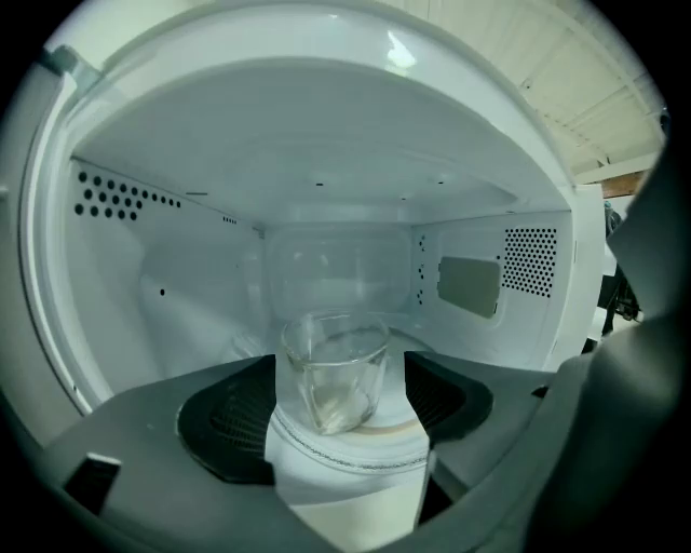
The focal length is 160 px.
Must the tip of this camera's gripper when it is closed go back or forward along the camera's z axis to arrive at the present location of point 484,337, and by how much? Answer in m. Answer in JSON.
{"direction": "forward", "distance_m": 0.051}

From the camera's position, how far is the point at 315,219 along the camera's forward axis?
0.256 metres

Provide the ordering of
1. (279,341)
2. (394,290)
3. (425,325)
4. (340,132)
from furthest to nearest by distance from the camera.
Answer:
(394,290)
(425,325)
(279,341)
(340,132)

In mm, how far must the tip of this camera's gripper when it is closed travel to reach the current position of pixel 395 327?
181

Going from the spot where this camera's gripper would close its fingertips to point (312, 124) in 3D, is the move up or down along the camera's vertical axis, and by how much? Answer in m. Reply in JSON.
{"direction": "up", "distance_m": 0.129}

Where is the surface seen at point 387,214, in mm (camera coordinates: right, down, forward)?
(72, -91, 243)

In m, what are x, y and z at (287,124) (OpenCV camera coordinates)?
(-0.027, -0.075, 0.063)

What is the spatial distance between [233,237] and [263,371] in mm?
176

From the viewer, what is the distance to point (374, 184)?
5.71 inches

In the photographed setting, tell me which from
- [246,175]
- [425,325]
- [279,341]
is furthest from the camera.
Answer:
[425,325]

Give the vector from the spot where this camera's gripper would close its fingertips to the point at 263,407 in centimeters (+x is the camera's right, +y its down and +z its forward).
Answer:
(-4.7, 1.5, -4.6)

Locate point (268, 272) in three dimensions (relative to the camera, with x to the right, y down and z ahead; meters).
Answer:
(-0.133, 0.000, 0.283)

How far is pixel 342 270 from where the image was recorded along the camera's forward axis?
30.7 cm

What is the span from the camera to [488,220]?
0.510 ft

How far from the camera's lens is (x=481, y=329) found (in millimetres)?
167

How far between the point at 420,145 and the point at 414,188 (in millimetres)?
75

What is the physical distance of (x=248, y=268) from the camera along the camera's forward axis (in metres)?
0.221

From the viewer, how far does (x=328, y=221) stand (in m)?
0.268

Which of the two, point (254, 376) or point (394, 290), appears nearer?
point (254, 376)

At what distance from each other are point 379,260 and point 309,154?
247 mm

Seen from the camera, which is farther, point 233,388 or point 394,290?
point 394,290

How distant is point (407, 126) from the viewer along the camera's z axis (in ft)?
0.222

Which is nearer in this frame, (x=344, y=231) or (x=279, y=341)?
(x=279, y=341)

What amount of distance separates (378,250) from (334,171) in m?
0.212

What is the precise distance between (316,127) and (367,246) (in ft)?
0.816

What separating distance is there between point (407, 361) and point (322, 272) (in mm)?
239

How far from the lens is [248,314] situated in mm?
203
